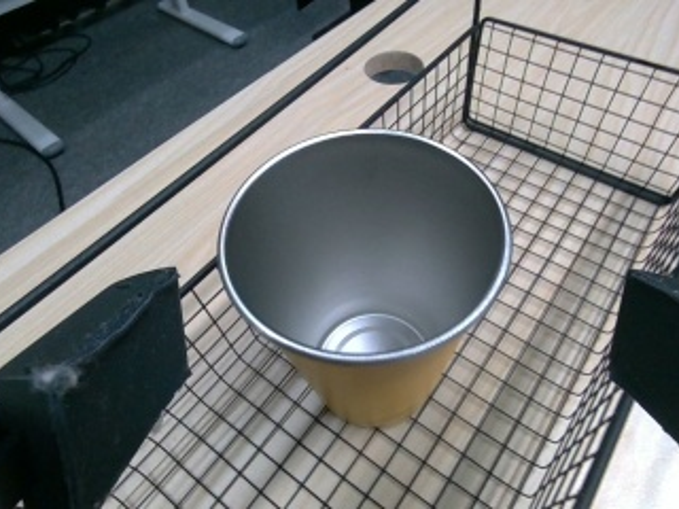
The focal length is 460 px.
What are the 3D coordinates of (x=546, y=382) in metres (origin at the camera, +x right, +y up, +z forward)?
(0.100, -0.062, 0.219)

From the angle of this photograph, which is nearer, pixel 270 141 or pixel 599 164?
pixel 599 164

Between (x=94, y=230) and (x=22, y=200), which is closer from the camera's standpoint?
(x=94, y=230)

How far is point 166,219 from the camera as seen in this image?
0.31 meters

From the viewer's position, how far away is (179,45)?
1.71 meters

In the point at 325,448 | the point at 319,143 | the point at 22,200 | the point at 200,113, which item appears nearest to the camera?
the point at 319,143

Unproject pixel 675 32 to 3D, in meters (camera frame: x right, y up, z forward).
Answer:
(0.286, 0.189, 0.378)

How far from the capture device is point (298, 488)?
202mm

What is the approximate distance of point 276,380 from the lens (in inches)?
9.10

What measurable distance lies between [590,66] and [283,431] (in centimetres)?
35.9

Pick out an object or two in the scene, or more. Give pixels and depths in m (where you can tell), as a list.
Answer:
- yellow metal cup [368,283]: 0.227 m
- wire basket [652,160]

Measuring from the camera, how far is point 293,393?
0.745 feet

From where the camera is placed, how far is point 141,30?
1800 millimetres

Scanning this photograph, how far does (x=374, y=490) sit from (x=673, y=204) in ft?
0.79

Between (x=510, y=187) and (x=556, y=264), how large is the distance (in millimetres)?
63

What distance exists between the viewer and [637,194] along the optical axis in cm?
27.8

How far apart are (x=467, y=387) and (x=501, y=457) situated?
0.03 m

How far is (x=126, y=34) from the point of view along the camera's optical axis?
1796 mm
